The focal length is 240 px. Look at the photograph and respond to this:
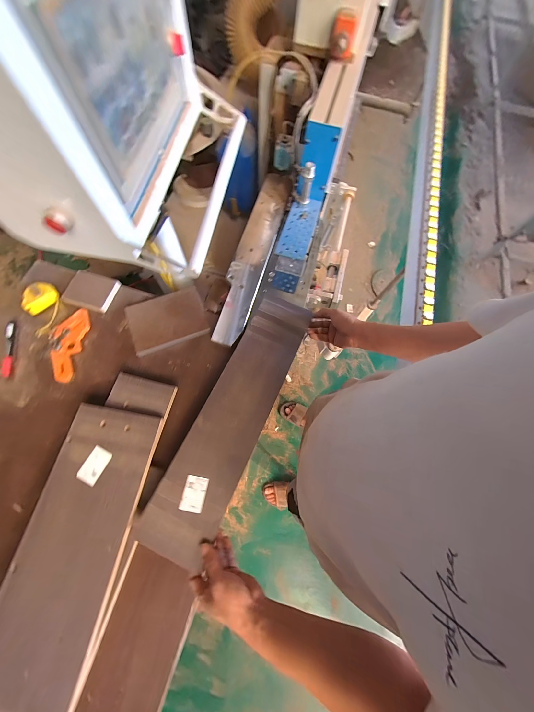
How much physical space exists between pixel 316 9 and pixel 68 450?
1.15 meters

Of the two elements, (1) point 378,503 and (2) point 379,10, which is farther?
(2) point 379,10

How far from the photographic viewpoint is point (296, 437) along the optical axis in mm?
1382

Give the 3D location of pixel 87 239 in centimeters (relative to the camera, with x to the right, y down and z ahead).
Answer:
(-26.2, -16.9, 35.6)

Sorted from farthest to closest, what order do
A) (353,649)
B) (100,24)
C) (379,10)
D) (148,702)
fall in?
(379,10)
(148,702)
(353,649)
(100,24)

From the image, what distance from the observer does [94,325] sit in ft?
2.11

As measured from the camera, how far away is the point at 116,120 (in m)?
0.31

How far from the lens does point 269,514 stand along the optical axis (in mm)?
1245

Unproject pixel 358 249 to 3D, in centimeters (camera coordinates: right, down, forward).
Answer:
(69.5, -80.8, 185.8)

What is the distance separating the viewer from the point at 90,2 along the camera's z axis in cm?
24.9

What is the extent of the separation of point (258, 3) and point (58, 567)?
1.67 meters

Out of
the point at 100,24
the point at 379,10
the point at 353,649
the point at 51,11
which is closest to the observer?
the point at 51,11

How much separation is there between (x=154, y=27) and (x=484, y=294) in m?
2.30

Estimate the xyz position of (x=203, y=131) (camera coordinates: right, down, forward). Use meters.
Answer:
(-0.227, -0.809, 0.880)

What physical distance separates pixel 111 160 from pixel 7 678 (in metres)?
0.78

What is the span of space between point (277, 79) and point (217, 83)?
19.81 inches

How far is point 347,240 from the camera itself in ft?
6.22

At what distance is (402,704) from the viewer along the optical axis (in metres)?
0.28

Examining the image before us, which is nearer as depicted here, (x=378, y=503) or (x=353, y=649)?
(x=378, y=503)

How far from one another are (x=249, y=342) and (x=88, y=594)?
549mm

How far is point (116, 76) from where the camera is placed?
11.82 inches

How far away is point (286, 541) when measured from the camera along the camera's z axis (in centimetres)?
120.7

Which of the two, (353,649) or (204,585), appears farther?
(204,585)
